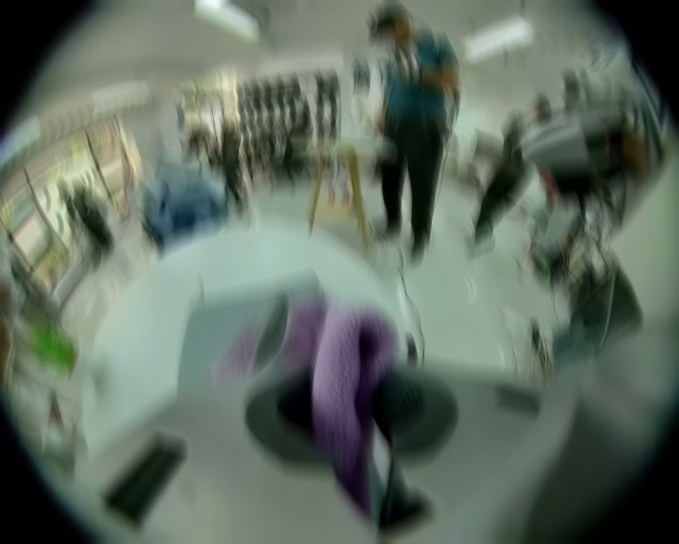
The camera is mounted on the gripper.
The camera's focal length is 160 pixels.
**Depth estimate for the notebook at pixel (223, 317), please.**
0.129 m

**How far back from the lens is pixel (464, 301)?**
0.991 m

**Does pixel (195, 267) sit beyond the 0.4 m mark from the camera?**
No

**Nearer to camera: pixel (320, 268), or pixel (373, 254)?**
Pixel (320, 268)

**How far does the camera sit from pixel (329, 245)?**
0.227 m

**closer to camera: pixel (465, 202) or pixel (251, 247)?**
Pixel (251, 247)

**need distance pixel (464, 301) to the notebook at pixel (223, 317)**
1.327 m

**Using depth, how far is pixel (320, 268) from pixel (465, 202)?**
3.169 m

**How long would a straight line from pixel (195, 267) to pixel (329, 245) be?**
0.206 m

